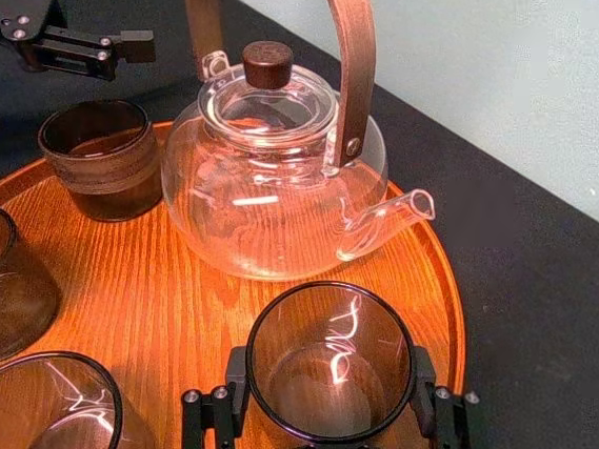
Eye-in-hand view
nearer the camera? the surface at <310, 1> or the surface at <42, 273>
surface at <42, 273>
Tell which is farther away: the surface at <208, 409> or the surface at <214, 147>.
surface at <214, 147>
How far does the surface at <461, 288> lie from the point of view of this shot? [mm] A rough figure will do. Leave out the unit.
267
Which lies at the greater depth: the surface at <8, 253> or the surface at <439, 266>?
surface at <439, 266>
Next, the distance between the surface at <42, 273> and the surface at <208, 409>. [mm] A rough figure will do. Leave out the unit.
144
